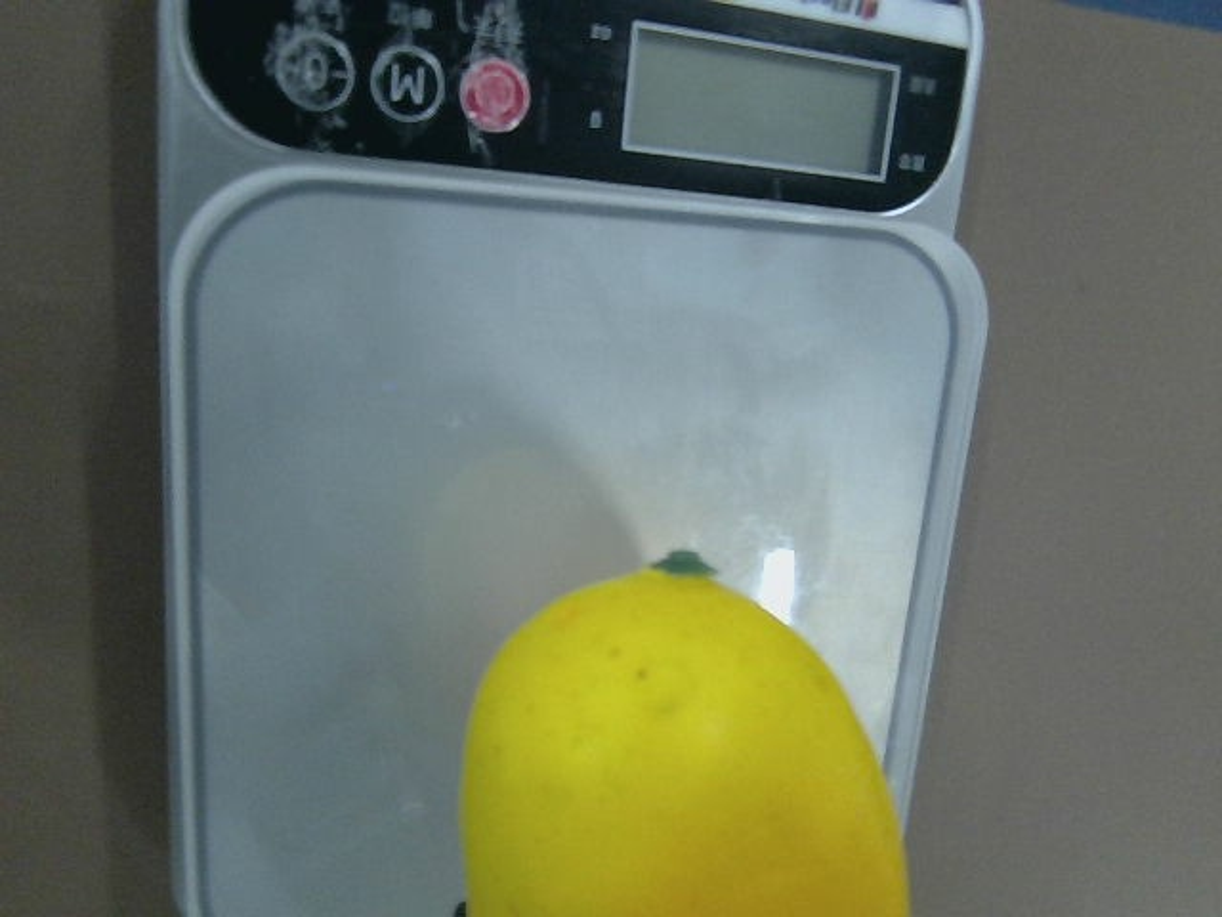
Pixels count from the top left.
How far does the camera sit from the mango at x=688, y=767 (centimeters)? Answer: The camera is 11.9 cm from the mango at x=688, y=767.
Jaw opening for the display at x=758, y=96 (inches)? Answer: Around 0.8 in, I'd say.
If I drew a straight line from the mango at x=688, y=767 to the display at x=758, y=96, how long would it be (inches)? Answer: Around 4.5 in.
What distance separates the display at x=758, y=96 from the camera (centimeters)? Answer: That's 15.8 cm.
